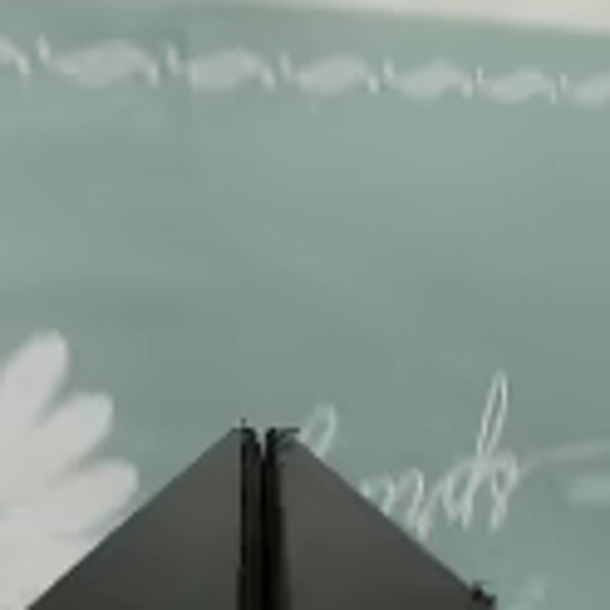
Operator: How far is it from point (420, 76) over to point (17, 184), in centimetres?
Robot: 12.9
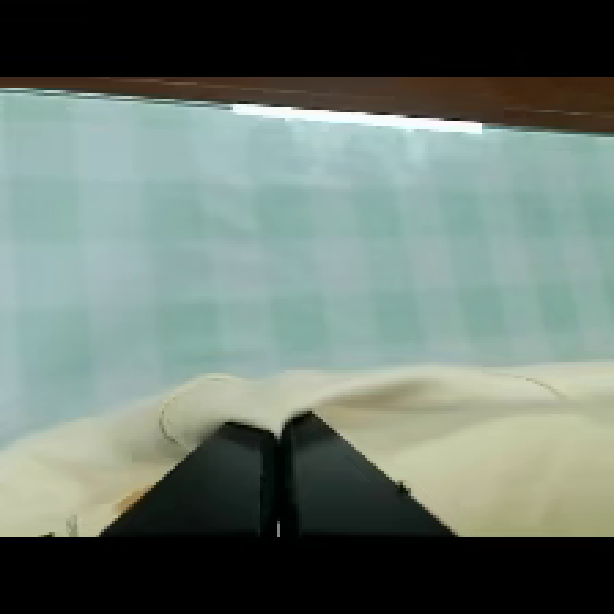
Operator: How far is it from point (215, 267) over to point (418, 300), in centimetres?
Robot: 15.3
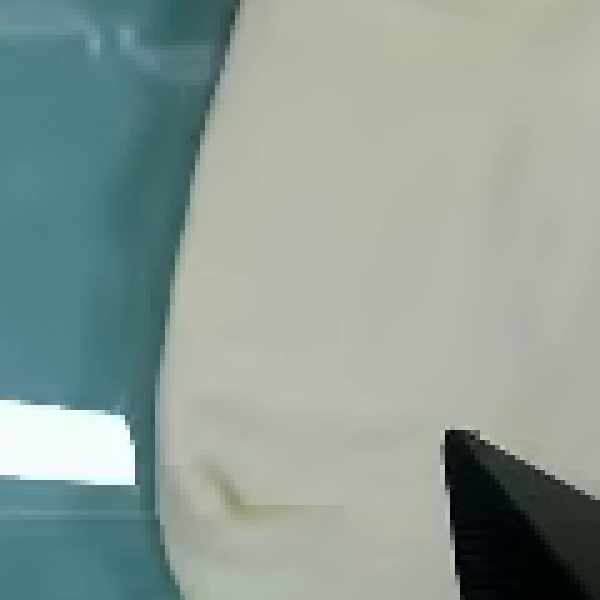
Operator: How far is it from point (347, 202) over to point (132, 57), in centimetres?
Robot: 6.9
